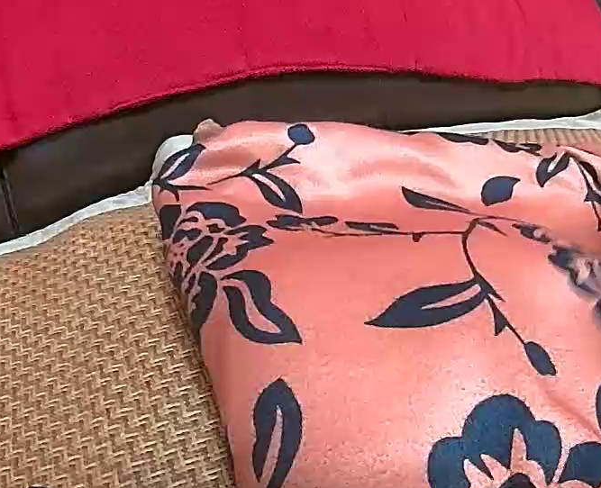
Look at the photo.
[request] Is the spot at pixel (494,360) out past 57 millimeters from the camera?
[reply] Yes.
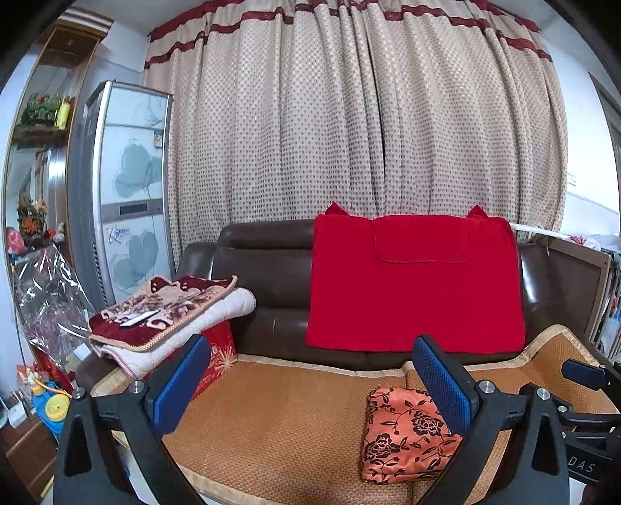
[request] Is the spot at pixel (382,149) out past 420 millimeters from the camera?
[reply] Yes.
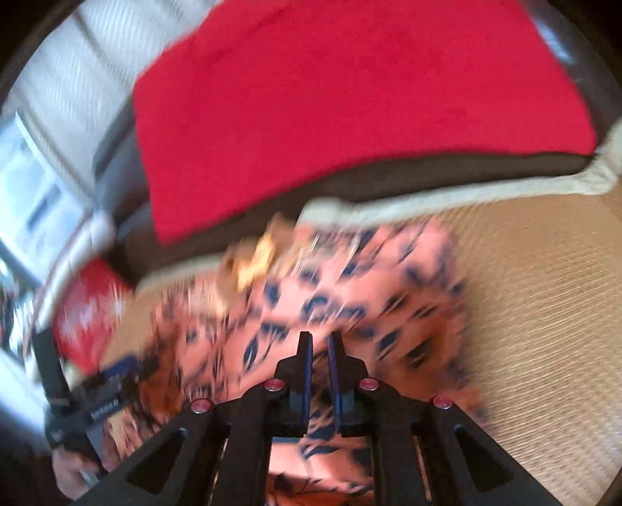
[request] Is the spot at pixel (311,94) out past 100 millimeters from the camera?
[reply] Yes.
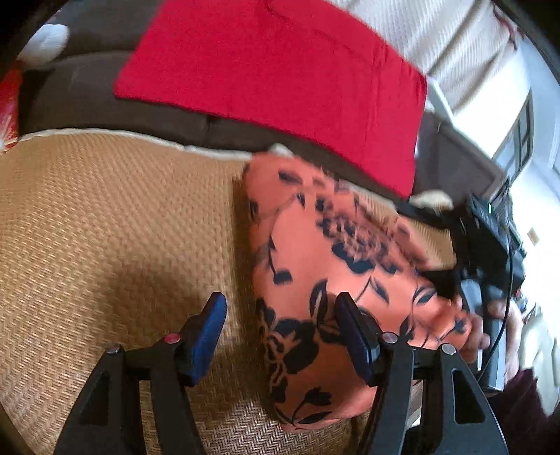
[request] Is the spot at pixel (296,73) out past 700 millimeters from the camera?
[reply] No.
